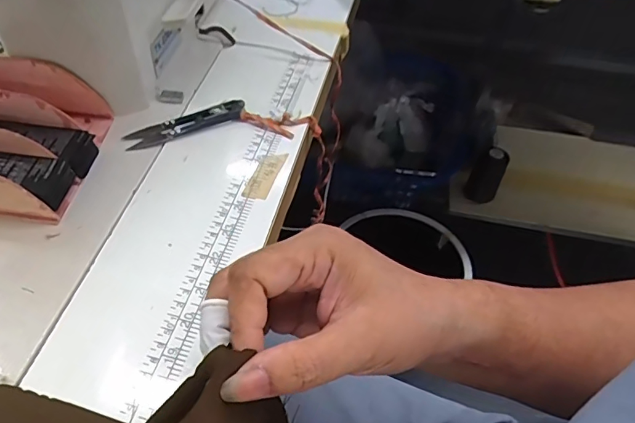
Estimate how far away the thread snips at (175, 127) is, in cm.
40.1
